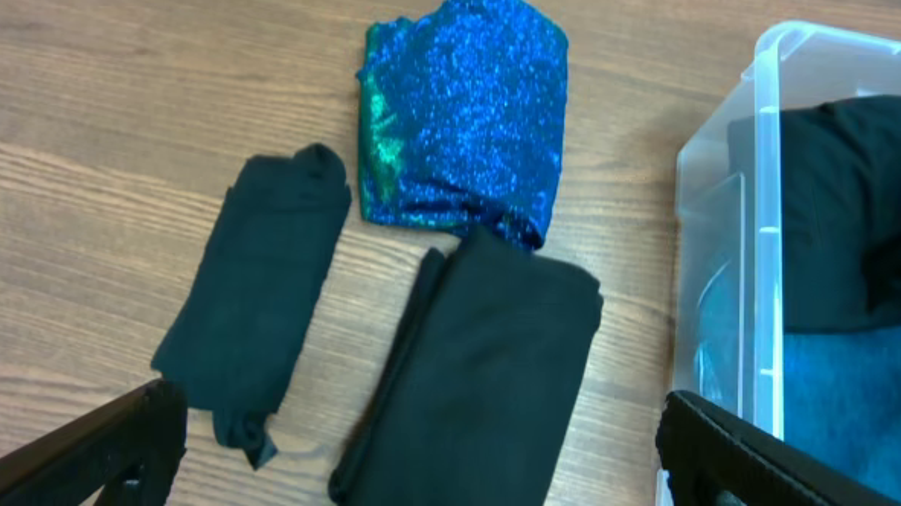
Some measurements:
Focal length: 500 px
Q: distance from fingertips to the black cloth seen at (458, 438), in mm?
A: 242 mm
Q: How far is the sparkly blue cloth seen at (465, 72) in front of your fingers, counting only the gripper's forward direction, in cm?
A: 31.9 cm
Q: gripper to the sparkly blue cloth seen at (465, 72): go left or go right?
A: right
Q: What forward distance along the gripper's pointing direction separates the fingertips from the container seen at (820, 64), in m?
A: 0.281 m
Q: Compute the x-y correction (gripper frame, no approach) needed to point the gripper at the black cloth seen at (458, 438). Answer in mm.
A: right by 24 mm; down by 184 mm
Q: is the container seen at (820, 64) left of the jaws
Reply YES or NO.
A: NO
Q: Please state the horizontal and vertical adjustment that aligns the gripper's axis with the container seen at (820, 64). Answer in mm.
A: right by 273 mm; up by 28 mm
